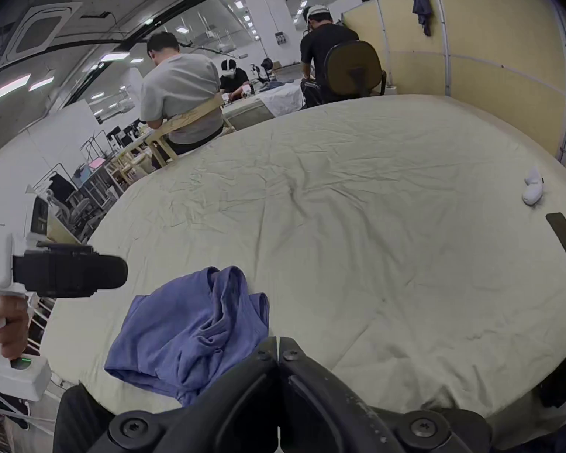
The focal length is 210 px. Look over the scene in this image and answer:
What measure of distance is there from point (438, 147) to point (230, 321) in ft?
1.868

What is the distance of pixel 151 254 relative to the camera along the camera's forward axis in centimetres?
44.1

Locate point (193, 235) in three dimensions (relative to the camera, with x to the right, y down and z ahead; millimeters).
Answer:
(-194, 17, 429)

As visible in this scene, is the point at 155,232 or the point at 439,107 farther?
the point at 439,107

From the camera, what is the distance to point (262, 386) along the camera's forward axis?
0.216 feet

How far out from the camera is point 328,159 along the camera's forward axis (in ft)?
1.586

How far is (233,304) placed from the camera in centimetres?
23.9

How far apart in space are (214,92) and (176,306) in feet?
4.140

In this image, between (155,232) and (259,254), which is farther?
(155,232)

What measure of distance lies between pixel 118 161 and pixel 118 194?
798mm

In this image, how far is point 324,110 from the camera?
0.831 m

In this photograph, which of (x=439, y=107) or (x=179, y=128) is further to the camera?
(x=179, y=128)

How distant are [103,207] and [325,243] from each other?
4.763m

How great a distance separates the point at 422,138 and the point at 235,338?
2.011ft

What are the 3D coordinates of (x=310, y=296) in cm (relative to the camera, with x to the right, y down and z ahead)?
(3.5, 8.6, 24.9)

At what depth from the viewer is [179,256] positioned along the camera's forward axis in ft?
1.301

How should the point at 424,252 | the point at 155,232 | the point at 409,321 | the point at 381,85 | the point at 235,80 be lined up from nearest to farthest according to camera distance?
1. the point at 409,321
2. the point at 424,252
3. the point at 155,232
4. the point at 381,85
5. the point at 235,80

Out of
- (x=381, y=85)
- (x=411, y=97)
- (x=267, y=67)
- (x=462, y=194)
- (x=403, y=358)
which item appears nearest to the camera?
(x=403, y=358)

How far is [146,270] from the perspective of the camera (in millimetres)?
402

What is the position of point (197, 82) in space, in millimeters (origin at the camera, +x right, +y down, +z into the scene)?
(-466, -813, 936)

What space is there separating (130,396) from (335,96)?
1.682m

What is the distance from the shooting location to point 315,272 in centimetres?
27.2

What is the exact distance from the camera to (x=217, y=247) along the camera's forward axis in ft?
1.233
